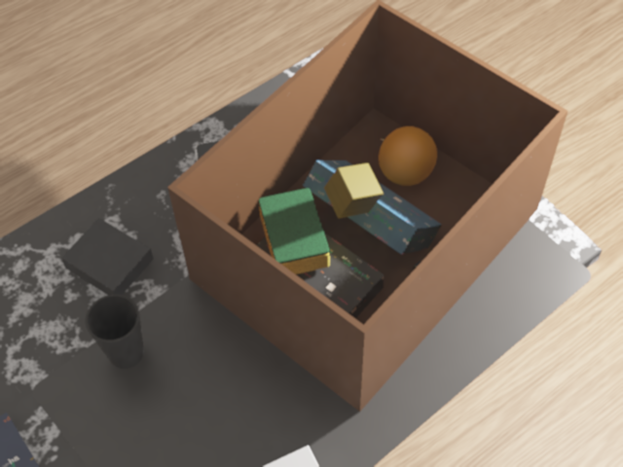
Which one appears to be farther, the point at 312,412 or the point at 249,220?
the point at 249,220

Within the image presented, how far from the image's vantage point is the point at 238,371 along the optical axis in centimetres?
132.5

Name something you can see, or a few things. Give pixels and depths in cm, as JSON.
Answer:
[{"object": "cup", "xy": [114, 325], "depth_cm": 132.2}, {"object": "sponge", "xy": [294, 231], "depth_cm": 133.6}]

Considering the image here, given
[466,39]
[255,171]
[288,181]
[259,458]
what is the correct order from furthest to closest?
[466,39] → [288,181] → [255,171] → [259,458]

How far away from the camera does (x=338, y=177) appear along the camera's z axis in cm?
130.8

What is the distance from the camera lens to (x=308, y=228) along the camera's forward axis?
133.8 centimetres

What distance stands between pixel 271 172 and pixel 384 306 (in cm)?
34.6

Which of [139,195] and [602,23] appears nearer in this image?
[139,195]

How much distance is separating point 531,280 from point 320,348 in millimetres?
335

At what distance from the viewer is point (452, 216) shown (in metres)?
1.443

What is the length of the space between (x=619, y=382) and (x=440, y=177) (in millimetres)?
734

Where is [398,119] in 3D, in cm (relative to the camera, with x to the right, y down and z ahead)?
(13.0, -17.0, 152.4)

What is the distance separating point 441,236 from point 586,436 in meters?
0.698

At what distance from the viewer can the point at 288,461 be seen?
118.4 centimetres

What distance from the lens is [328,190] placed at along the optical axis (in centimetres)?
133.3

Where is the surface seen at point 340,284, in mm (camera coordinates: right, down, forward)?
(38, 67, 1343)

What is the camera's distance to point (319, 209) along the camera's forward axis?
4.767 feet

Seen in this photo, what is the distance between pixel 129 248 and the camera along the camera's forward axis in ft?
4.577
